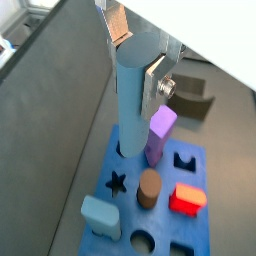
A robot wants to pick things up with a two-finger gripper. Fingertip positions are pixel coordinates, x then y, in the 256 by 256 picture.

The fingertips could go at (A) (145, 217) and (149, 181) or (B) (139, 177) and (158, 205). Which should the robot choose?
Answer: B

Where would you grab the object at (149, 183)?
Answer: [[133, 183], [164, 198]]

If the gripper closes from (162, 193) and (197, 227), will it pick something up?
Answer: No

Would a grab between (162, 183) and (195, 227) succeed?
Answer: No

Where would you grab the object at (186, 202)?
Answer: [[168, 181], [203, 224]]

